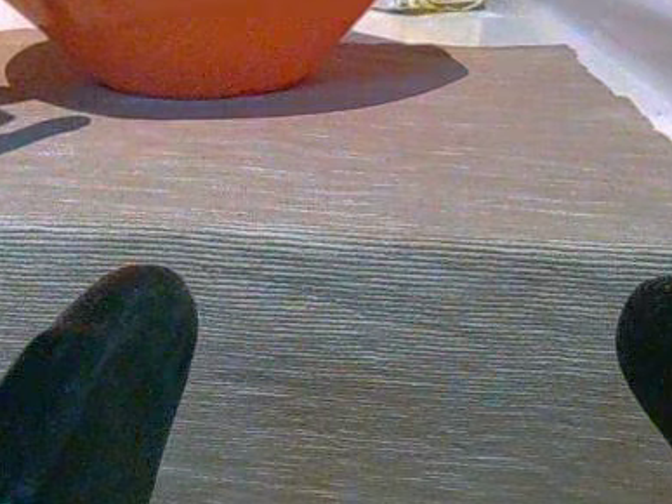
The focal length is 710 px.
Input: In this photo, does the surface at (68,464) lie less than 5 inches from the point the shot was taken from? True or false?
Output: true
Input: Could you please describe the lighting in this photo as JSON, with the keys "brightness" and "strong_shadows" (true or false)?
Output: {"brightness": "bright", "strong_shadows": true}
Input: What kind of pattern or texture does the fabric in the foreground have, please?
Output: Fine horizontal woven lines.
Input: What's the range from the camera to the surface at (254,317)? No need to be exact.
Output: 7 inches
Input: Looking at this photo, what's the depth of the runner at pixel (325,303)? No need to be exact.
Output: 6 inches
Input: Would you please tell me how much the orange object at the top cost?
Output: Can't tell from the photo.
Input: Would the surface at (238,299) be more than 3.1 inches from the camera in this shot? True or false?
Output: true
